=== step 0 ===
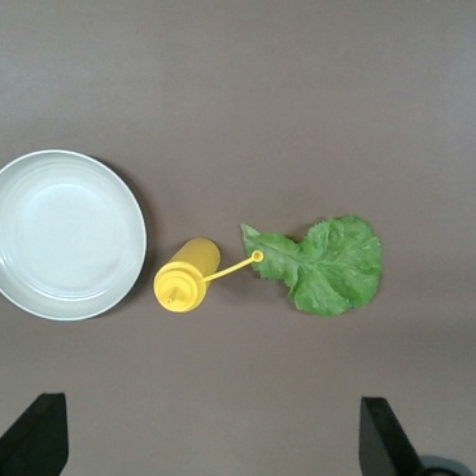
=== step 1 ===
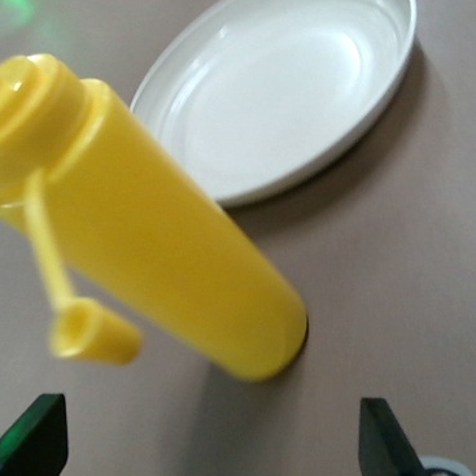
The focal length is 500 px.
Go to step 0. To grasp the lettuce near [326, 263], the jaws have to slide right.
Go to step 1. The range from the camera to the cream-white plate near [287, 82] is 31.5 cm.
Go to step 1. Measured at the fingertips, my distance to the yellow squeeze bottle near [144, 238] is 6.3 cm.
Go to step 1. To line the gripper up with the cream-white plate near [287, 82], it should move 3.5 cm to the right and 13.2 cm up.
